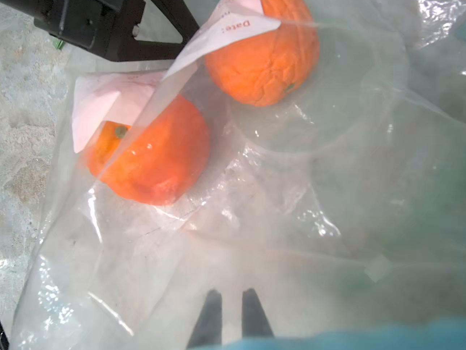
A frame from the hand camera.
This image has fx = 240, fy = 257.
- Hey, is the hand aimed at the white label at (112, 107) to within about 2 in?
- no
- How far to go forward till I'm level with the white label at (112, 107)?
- 0.070 m
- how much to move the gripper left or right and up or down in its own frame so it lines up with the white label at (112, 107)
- left: 0.064 m / up: 0.054 m
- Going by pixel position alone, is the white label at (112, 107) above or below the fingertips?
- above
